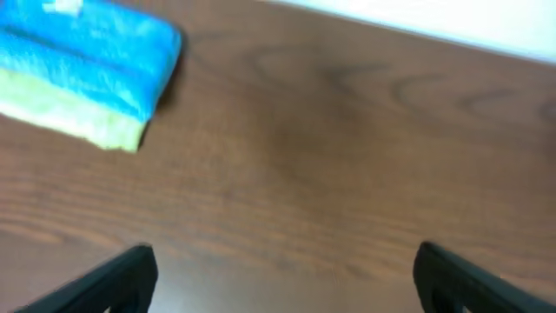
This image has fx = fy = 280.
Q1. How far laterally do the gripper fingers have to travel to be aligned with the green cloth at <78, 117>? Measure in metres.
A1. left 0.205

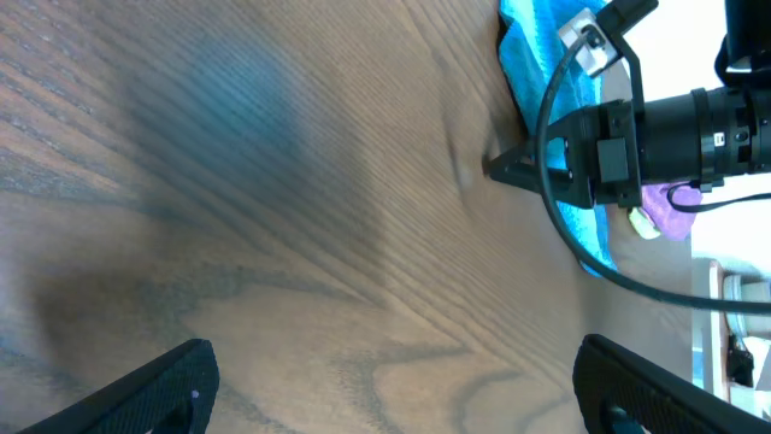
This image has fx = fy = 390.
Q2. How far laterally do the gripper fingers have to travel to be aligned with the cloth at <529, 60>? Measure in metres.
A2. right 0.122

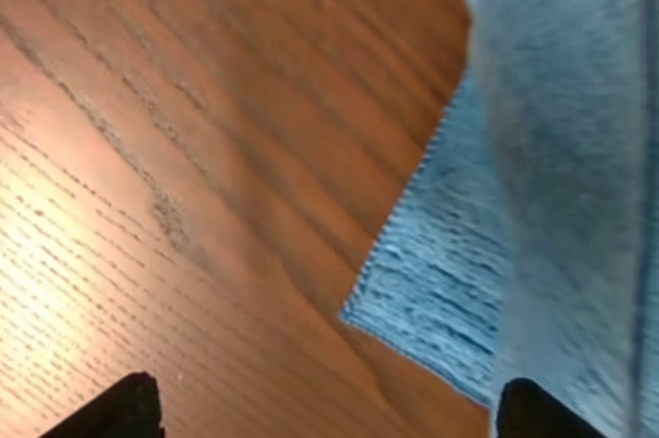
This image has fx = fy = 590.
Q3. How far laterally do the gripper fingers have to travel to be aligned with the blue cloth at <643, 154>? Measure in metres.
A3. right 0.094

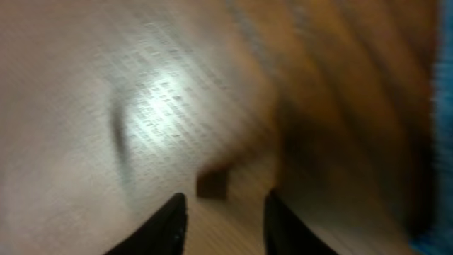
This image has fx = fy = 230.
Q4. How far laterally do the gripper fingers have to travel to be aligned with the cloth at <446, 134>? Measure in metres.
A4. right 0.070

